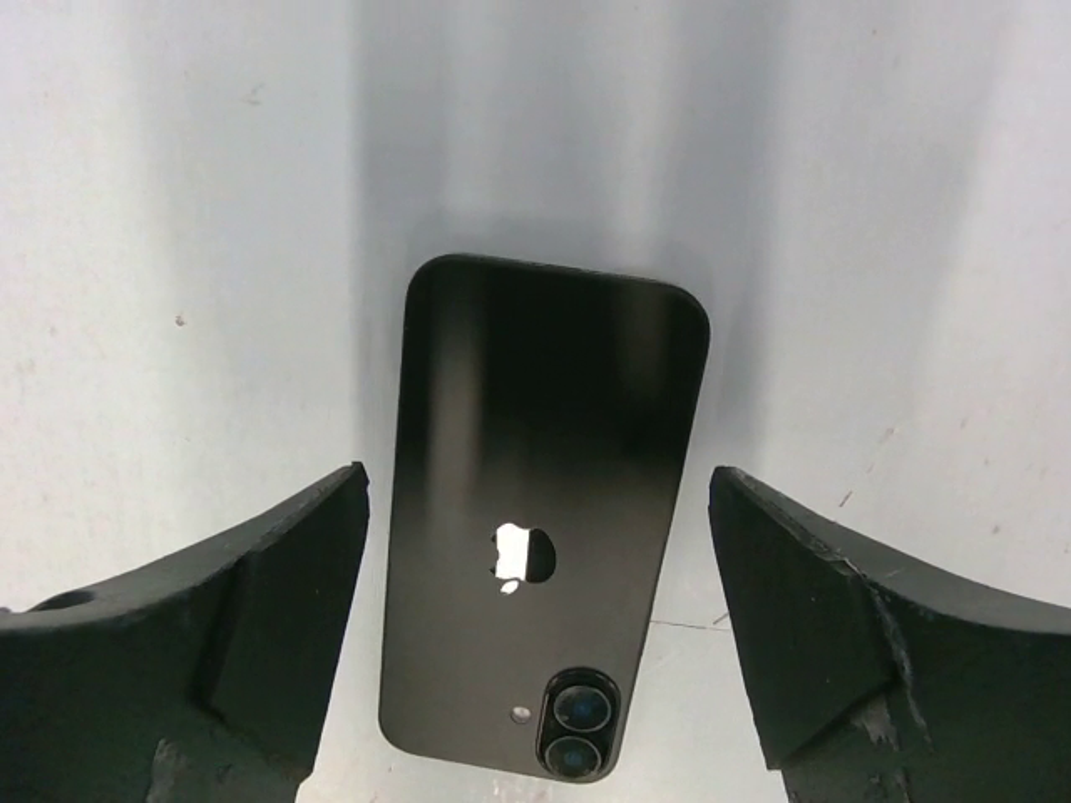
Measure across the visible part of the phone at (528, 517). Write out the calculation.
Real size ≈ 7.1 cm
Opposite edges: (393, 498), (665, 538)
Size in the image = √((665 - 393)² + (538 - 498)²) = 275 px
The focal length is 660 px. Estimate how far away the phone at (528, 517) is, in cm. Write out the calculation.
Distance from the camera = focal length · real size / size in the image = 660 · 7.1 / 275 = 17.0 cm
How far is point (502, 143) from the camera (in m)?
0.147
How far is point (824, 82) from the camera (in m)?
0.137
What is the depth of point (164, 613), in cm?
7.1
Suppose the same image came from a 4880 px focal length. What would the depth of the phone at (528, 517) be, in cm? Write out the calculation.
Distance from the camera = focal length · real size / size in the image = 4880 · 7.1 / 275 = 126.0 cm
